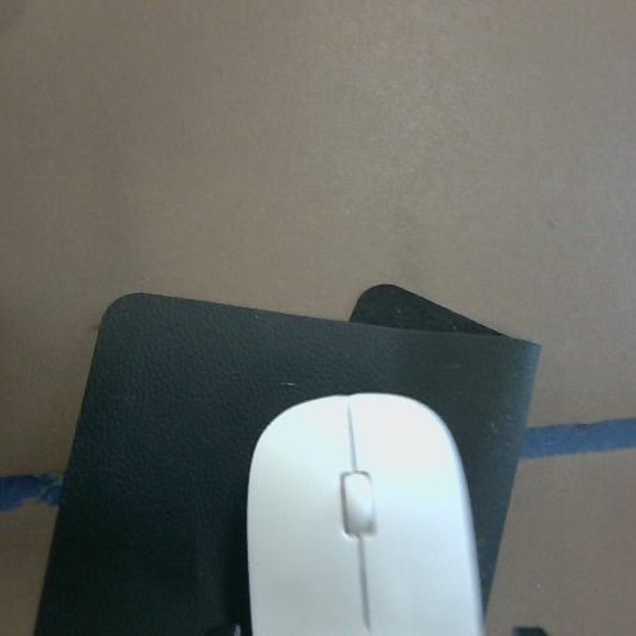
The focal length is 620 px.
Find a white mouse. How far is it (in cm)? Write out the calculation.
Pixel: (361, 529)
Endpoints: (248, 514), (471, 514)
Size in pixels = 471 - 248 = 223 px
Actual size ≈ 6.3 cm
Depth = focal length × actual size / size in pixels = 620 × 6.3 / 223 = 17.5 cm
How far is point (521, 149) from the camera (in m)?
0.225
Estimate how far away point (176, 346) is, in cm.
19.5
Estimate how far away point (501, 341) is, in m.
0.203
